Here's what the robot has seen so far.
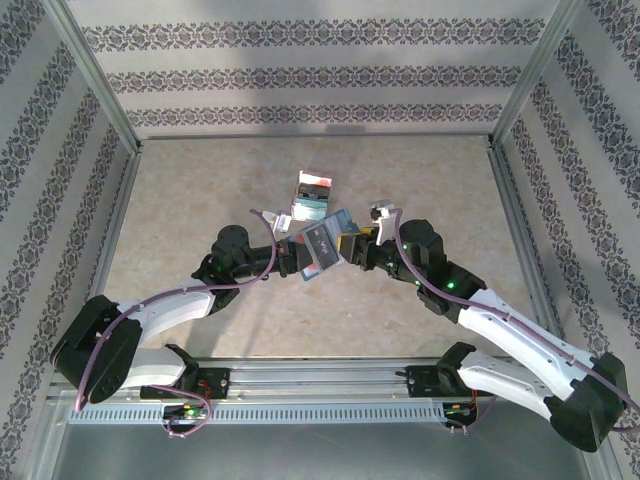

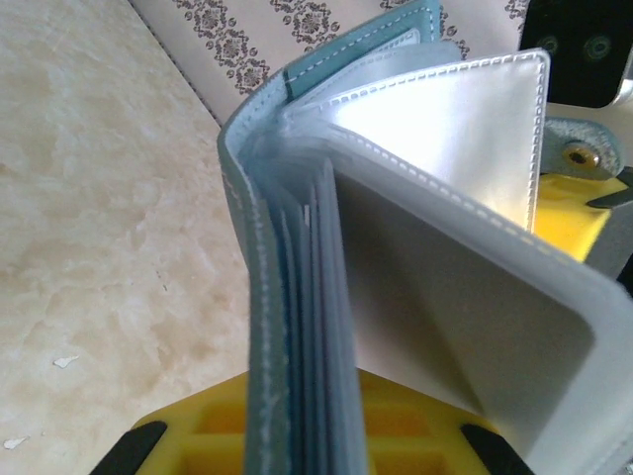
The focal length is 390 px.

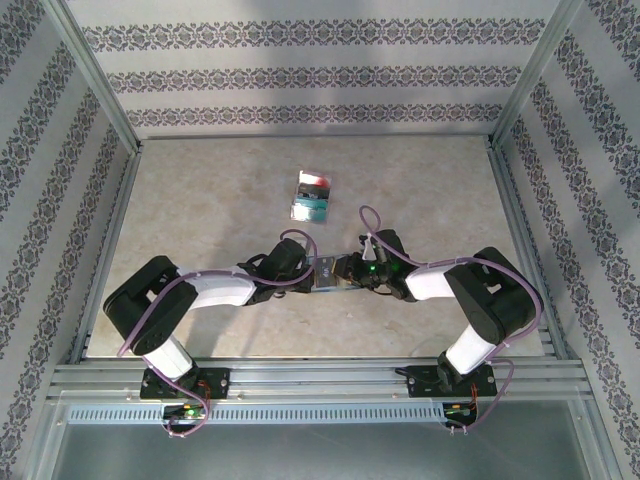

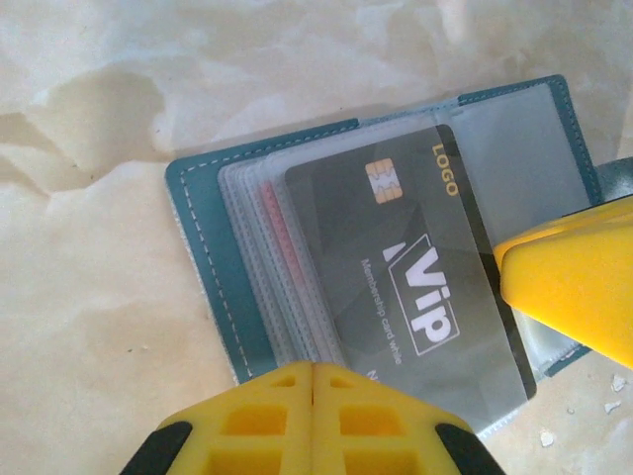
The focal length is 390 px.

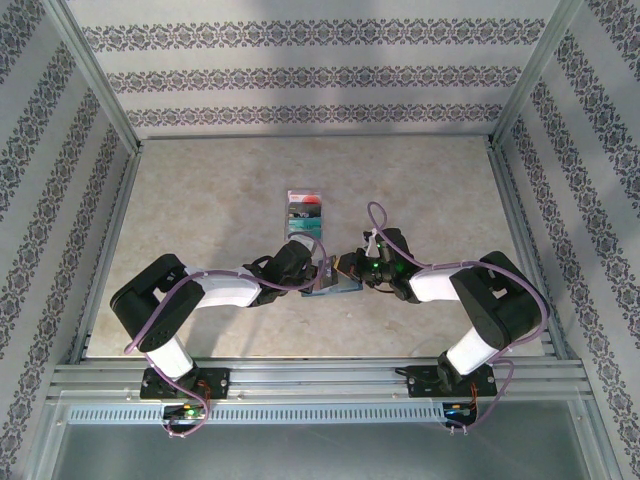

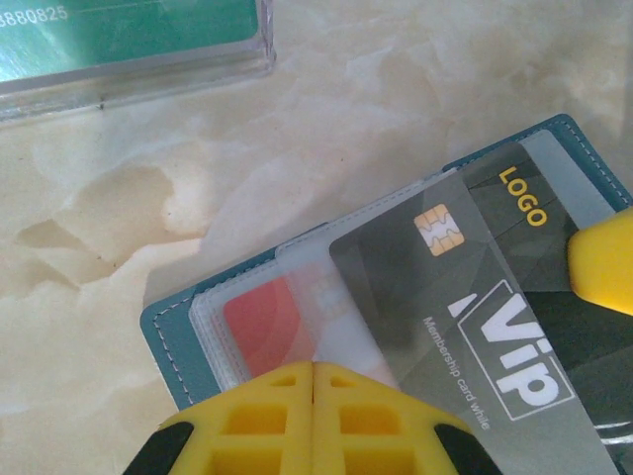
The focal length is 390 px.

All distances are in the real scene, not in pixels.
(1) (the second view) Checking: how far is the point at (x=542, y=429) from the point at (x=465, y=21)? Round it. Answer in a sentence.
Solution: It's about 65 centimetres.
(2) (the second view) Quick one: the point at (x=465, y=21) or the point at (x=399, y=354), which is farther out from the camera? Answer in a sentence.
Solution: The point at (x=465, y=21) lies farther out.
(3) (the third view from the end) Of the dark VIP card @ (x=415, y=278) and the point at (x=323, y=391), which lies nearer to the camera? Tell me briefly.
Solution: Should be the point at (x=323, y=391).
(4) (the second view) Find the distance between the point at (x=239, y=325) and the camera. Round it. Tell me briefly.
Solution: About 41 centimetres from the camera.
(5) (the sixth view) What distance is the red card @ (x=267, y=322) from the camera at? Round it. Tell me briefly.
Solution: 10 centimetres from the camera.
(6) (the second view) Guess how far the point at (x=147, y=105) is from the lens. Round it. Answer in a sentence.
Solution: It's about 50 centimetres away.
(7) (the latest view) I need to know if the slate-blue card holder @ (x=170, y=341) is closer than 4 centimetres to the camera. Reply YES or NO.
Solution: NO.
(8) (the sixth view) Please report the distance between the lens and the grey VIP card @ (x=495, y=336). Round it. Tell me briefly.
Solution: 9 centimetres, roughly.
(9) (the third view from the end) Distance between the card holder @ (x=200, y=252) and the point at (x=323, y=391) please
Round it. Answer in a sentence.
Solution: The distance is about 5 centimetres.
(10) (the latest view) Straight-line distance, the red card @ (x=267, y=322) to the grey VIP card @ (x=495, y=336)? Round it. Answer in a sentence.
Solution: That's roughly 5 centimetres.
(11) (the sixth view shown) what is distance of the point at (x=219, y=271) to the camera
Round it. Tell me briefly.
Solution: Roughly 11 centimetres.
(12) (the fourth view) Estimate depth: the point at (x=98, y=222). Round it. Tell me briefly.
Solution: Maybe 9 centimetres.
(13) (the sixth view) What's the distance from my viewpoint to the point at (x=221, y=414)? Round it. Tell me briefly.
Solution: Around 7 centimetres.
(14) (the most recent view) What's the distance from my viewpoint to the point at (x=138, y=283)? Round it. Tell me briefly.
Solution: Maybe 10 centimetres.
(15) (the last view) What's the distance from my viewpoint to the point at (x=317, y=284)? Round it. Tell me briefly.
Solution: Maybe 10 centimetres.
